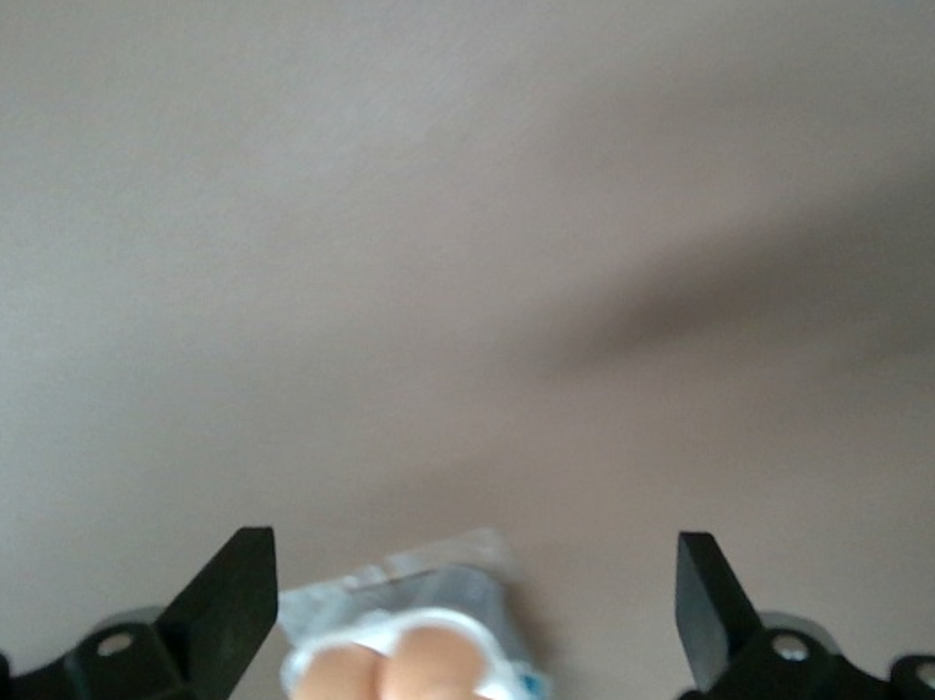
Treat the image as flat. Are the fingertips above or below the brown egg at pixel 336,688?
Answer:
above
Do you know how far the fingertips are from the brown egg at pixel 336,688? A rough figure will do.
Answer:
188 mm
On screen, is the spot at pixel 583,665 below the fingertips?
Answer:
yes
